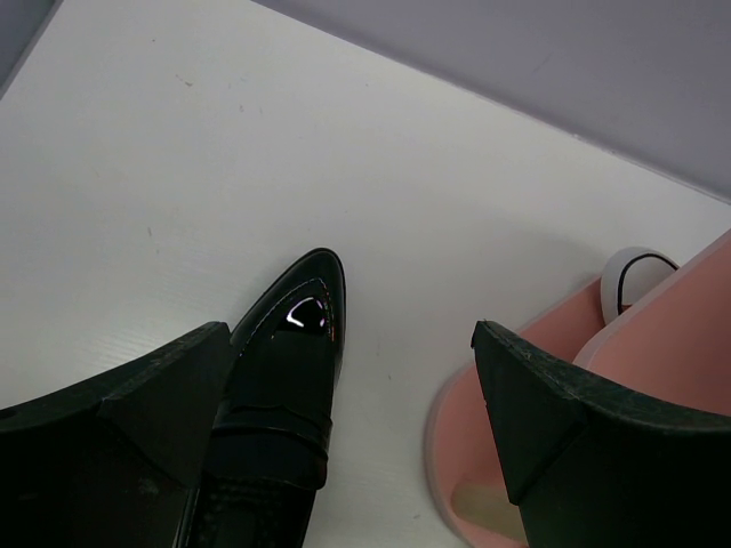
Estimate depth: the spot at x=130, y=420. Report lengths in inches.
3.5 in
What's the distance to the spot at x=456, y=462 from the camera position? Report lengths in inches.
14.5 in
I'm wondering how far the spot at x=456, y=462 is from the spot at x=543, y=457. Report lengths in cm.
29.8 cm
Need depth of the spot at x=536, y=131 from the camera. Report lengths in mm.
545 mm
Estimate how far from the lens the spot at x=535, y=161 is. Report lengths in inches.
20.9 in
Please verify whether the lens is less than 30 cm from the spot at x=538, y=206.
No
